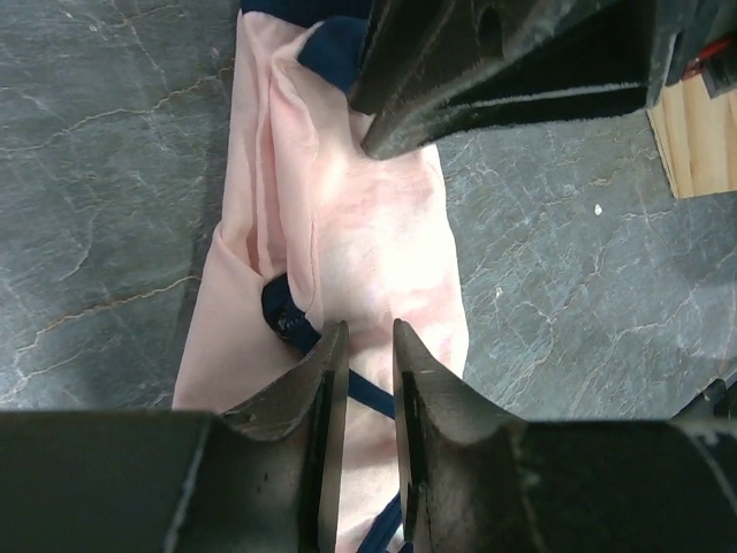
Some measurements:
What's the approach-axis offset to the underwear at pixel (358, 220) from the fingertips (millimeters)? 32 millimeters ahead.
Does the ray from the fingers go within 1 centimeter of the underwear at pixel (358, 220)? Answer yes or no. no
